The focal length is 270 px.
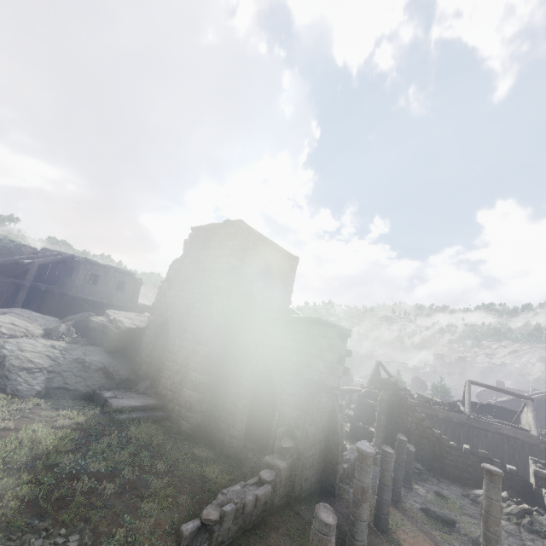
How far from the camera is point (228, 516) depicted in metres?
7.05

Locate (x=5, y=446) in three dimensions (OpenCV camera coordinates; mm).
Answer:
(-6942, 4506, 7086)

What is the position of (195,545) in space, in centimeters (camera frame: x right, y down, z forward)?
(-188, 663, 664)

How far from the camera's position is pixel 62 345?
14.3 metres

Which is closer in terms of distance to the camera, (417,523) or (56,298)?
(417,523)

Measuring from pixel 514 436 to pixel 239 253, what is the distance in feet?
90.2

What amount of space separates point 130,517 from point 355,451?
1376 cm

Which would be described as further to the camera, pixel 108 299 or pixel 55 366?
pixel 108 299

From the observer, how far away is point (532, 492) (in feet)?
56.3

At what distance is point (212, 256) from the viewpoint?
1484 centimetres

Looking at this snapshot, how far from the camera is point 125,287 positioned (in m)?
25.2

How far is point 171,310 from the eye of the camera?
15531mm

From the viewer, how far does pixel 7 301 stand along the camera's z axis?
2197 cm

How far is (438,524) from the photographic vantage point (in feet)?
42.7

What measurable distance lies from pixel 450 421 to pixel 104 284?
110 feet

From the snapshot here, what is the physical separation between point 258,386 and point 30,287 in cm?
2118

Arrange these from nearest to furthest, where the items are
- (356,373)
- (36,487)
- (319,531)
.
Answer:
(319,531) < (36,487) < (356,373)

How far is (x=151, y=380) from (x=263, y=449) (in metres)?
7.23

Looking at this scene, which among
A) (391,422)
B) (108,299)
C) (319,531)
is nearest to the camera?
(319,531)

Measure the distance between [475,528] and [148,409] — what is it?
1694 cm

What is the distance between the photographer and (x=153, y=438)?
10469 millimetres

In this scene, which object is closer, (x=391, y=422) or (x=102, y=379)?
(x=102, y=379)

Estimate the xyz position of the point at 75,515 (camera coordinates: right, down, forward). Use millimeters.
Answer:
(-4657, 5723, 6438)
